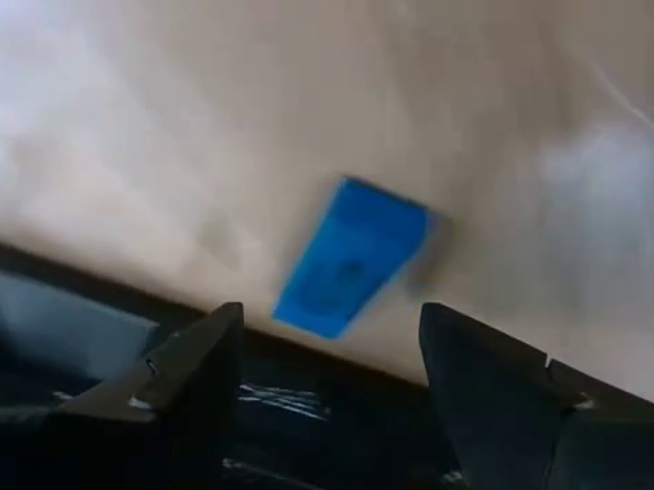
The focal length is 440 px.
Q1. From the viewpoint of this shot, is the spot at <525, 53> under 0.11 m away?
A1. Yep

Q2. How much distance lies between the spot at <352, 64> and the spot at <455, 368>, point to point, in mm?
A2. 60 mm

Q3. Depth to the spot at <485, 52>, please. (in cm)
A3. 6.6 cm

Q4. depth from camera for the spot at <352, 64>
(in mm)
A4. 71 mm

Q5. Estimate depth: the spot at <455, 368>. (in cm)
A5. 8.8 cm

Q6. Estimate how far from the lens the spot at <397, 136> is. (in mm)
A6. 80 mm

